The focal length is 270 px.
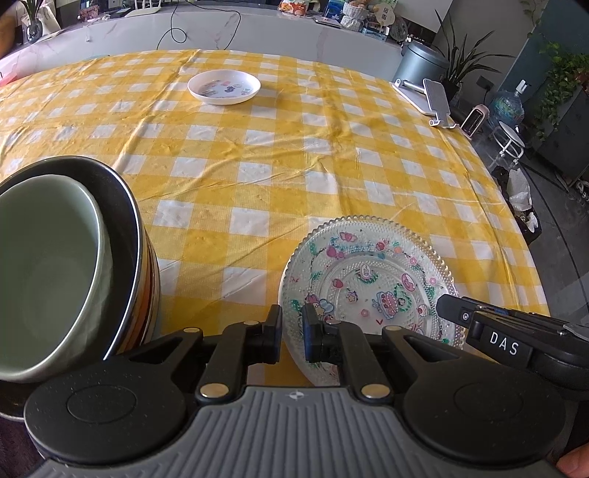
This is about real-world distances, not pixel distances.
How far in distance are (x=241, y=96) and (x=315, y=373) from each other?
1.000ft

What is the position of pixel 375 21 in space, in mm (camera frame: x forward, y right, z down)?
(1155, 465, -1310)

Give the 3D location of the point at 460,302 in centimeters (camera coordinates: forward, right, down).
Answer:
(16.3, 11.4, 3.9)

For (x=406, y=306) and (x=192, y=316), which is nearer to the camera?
(x=192, y=316)

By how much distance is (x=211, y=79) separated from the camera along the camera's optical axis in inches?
12.88

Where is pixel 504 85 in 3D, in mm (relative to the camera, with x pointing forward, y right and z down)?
(1466, 1717, -1317)

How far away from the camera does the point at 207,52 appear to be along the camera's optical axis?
0.402m

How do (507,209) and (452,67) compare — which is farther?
(452,67)

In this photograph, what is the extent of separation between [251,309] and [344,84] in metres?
0.411

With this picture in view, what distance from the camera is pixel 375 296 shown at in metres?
0.198

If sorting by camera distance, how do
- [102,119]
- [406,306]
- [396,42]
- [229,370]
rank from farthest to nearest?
1. [396,42]
2. [102,119]
3. [406,306]
4. [229,370]

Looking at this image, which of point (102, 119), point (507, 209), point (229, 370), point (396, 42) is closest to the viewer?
point (229, 370)

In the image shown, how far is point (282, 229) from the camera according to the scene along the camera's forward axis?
0.223 metres

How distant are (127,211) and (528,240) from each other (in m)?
1.015

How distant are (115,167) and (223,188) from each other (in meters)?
0.117

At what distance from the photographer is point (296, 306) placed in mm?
173

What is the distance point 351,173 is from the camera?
0.924ft

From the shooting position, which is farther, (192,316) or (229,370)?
(192,316)

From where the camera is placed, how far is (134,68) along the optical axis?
0.335 meters

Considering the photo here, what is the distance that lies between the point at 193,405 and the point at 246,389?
0.045ft

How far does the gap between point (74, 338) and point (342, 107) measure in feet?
1.326

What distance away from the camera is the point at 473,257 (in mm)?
258

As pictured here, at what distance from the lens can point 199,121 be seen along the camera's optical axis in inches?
10.95
